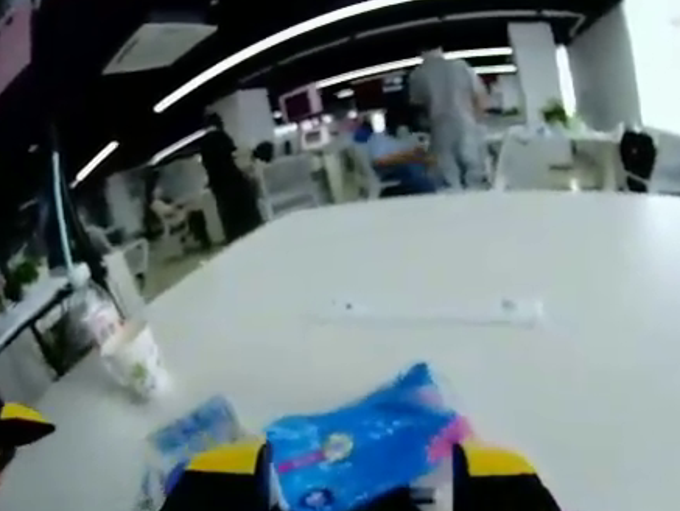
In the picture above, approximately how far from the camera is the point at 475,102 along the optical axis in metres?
2.175

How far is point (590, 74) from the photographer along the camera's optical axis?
136.23 inches

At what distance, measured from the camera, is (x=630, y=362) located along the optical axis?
202mm

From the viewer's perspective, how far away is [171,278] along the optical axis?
3428 millimetres

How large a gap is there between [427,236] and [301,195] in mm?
2585

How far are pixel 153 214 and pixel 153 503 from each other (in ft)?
15.359

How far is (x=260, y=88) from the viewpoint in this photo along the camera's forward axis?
16.714 ft

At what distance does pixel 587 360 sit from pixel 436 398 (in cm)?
16.1

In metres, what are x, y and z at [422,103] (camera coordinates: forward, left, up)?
(2.305, -0.612, 1.190)

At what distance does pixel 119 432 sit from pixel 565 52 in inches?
261.38

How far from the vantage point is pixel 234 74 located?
477.1 cm

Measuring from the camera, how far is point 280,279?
57.8 centimetres

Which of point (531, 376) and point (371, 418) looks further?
point (531, 376)

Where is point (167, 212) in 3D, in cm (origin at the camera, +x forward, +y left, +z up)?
(406.2, 235.6, 64.7)

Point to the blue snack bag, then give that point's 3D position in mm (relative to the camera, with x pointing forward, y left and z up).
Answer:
(357, 451), at (188, -10, -127)

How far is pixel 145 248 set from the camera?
96.15 inches

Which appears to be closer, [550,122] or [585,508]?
[585,508]

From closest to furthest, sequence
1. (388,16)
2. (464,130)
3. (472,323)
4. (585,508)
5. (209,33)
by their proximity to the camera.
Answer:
(585,508) → (472,323) → (464,130) → (209,33) → (388,16)
